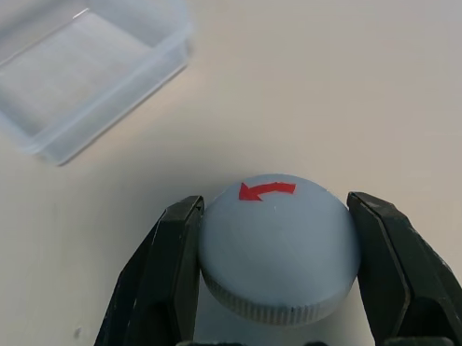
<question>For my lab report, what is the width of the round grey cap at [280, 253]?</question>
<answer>Something like 4.8 centimeters.</answer>
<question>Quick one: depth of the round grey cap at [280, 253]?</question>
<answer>Close to 10.5 centimeters.</answer>
